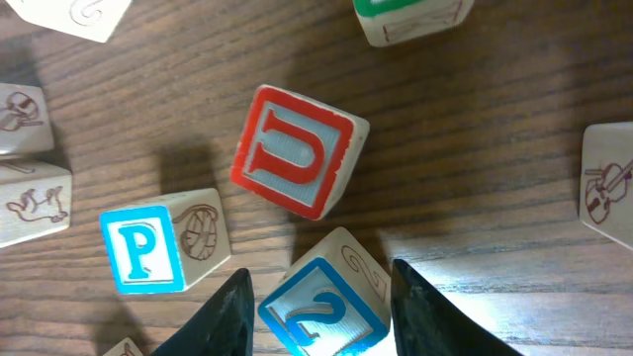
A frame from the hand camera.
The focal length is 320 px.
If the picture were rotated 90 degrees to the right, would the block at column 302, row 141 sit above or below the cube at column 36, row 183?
Below
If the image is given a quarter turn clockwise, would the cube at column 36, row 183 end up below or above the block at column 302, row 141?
Above
